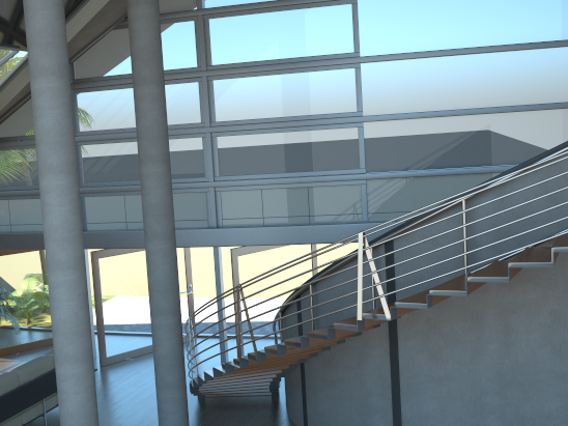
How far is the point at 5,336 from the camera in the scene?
16.6m

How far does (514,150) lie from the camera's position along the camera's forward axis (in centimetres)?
1402

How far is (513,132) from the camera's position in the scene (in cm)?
1399

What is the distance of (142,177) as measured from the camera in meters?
10.9

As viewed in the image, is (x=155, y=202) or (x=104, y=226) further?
(x=104, y=226)

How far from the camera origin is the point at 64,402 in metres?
8.84

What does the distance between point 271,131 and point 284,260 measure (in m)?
2.29

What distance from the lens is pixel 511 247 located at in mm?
8930

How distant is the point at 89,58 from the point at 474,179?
21.7ft

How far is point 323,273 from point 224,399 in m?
3.57

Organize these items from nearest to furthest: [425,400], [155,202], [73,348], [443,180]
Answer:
[73,348] → [425,400] → [155,202] → [443,180]

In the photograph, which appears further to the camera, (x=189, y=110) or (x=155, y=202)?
(x=189, y=110)

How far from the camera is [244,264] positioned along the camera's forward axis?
14.6 metres

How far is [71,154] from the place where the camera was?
8.72m

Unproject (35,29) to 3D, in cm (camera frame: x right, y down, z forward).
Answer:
(-232, -172, 853)

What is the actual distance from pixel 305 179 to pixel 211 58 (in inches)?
97.0

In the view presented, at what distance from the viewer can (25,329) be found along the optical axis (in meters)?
16.9

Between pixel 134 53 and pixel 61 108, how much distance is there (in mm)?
2374

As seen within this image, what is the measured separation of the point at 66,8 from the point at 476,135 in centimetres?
635

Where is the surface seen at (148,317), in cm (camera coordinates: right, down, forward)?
(-240, 186, 1616)

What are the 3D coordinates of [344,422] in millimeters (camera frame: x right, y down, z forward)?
(689, 2388, 10475)

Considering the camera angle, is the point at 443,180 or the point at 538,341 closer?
the point at 538,341

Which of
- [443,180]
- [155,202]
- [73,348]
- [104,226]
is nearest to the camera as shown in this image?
[73,348]
